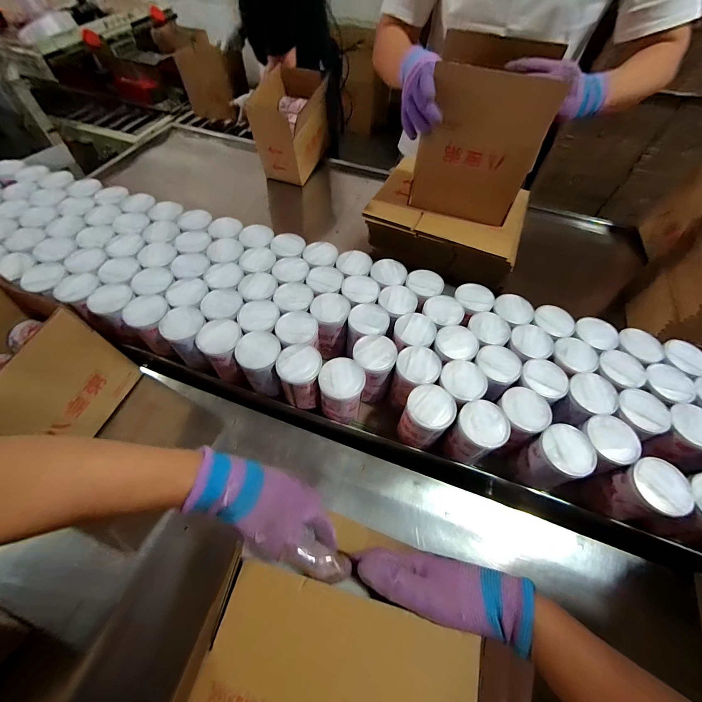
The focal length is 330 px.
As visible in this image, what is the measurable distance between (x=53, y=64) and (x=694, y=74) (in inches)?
85.61

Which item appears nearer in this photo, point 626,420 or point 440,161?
point 626,420

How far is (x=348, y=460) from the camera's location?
0.531 meters

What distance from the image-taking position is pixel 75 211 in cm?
61.4

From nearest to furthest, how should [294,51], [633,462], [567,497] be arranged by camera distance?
[633,462] → [567,497] → [294,51]

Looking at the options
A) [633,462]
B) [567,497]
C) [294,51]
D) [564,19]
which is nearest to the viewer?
[633,462]

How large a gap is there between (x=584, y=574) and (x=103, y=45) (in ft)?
6.686

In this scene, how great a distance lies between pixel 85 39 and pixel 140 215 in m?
1.153

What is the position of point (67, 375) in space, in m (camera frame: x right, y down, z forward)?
(-0.389, 0.033, 0.449)

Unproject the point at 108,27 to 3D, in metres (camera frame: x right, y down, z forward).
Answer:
(-0.910, -1.215, 1.227)

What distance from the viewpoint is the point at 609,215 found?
1.460m

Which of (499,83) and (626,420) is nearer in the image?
(626,420)

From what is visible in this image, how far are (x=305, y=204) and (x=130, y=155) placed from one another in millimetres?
520

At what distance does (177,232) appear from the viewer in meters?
0.605

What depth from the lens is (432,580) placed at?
0.261 meters

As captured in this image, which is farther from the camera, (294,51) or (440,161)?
(294,51)

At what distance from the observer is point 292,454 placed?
1.763ft

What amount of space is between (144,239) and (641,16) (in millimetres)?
943

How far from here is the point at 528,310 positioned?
53.9 centimetres

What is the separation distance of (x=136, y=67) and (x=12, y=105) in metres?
0.470

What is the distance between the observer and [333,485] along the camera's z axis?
50.5 cm

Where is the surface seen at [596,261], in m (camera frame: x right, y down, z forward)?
(0.568, -0.207, 0.756)

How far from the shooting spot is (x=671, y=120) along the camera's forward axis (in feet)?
3.870
